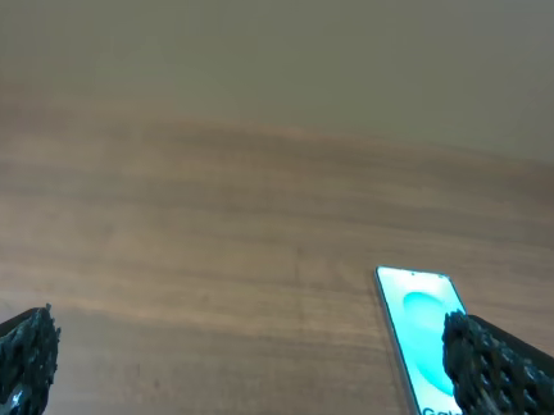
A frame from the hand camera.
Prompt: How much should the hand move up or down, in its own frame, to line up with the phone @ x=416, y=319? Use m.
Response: You'd move 0.157 metres down.

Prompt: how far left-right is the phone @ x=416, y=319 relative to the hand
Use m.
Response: It comes to 0.119 metres right.

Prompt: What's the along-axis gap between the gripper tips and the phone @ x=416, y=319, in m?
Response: Approximately 0.167 metres.

